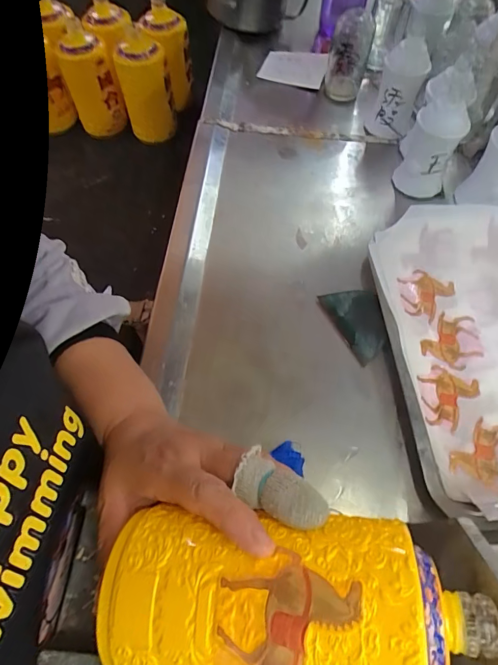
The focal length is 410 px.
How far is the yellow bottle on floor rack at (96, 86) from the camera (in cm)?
77.6
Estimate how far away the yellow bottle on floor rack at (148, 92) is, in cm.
75.0
